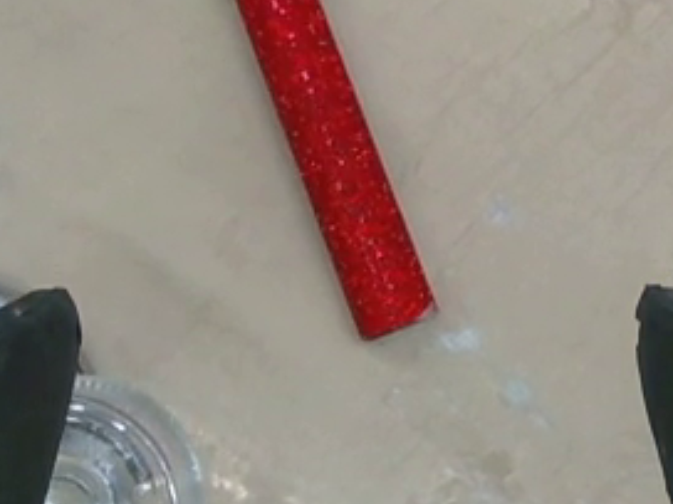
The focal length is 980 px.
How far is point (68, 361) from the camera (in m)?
0.147
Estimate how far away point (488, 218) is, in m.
0.497
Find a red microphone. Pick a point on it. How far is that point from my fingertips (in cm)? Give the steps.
Where the fingertips would meet: pixel (354, 310), depth ≈ 14.9 cm
Red microphone: pixel (320, 142), depth ≈ 45.9 cm
Ahead = object depth − fingertip depth = 45.9 − 14.9 = 31.0 cm
Right of the fingertips ≈ -1.9 cm
Down from the fingertips ≈ -4.2 cm
Total distance = √(ahead² + right² + down²) = √(31.0² + (-1.9)² + (-4.2)²) = 31.3 cm
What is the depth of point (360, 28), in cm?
51.4
